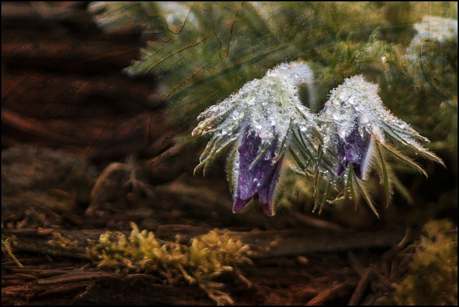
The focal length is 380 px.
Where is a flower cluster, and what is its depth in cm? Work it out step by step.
Position in the image: (304, 137)
Opposite edges: (194, 135), (427, 140)
Apparent span = sqrt((427 - 194)^2 + (140 - 135)^2) = 233 px
Physical span: about 8.2 cm
Distance = focal length * physical span / apparent span = 380 * 8.2 / 233 = 13.4 cm
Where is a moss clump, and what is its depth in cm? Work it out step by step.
Position in the image: (174, 257)
Opposite edges: (88, 247), (250, 261)
Apparent span = sqrt((250 - 88)^2 + (261 - 247)^2) = 163 px
Physical span: about 7.4 cm
Distance = focal length * physical span / apparent span = 380 * 7.4 / 163 = 17.3 cm
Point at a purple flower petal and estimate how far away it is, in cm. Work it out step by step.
Position in the image: (255, 174)
Opposite edges: (254, 132), (264, 212)
Apparent span = sqrt((264 - 254)^2 + (212 - 132)^2) = 81 px
Physical span: about 2.8 cm
Distance = focal length * physical span / apparent span = 380 * 2.8 / 81 = 13.1 cm
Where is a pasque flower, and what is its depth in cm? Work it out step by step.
Position in the image: (257, 132)
Opposite edges: (233, 209), (289, 63)
Apparent span = sqrt((289 - 233)^2 + (209 - 63)^2) = 156 px
Physical span: about 5.4 cm
Distance = focal length * physical span / apparent span = 380 * 5.4 / 156 = 13.2 cm
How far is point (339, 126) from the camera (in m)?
0.132
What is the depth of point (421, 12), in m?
0.176
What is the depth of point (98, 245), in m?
0.172
